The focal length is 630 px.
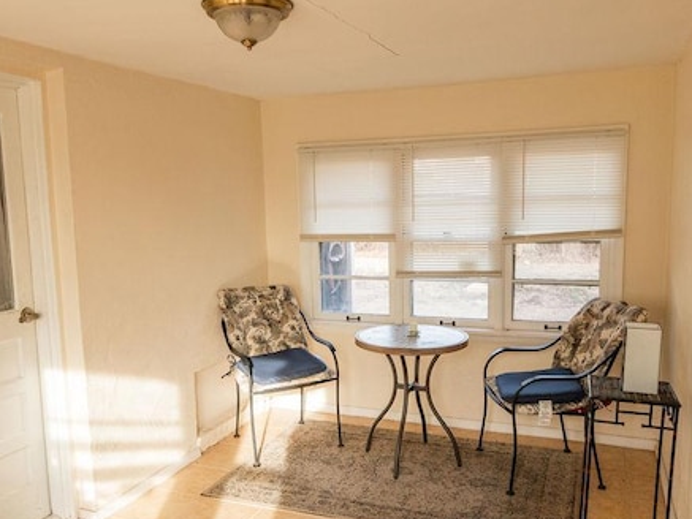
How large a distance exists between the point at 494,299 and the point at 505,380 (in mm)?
692

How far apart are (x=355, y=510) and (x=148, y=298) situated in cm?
156

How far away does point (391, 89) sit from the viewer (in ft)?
13.3

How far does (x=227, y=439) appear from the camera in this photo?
13.4ft

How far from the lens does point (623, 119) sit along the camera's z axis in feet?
11.9

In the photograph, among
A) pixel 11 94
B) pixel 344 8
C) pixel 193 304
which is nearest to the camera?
pixel 344 8

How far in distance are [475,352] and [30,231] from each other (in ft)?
8.82

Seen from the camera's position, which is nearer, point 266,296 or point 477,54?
point 477,54

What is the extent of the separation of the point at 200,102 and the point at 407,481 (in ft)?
8.25

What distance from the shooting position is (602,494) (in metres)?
3.22

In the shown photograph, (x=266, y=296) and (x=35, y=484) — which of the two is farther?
(x=266, y=296)

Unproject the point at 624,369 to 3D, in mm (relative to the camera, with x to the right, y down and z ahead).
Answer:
(1104, 437, 2478)

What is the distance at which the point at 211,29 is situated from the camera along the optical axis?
8.52 feet

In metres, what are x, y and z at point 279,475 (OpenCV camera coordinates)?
(-0.38, 1.23, 3.53)

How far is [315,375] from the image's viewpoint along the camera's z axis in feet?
12.4

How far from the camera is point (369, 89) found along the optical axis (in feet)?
13.3

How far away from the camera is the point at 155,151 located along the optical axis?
3437 mm

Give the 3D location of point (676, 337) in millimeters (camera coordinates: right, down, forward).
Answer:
(1580, 376, 2994)

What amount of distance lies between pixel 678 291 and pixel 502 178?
4.16 ft

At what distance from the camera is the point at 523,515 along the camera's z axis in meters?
3.03

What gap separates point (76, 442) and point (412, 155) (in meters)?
2.57

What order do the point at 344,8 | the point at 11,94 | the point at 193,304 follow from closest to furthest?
the point at 344,8 → the point at 11,94 → the point at 193,304

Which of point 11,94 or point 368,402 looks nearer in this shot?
point 11,94
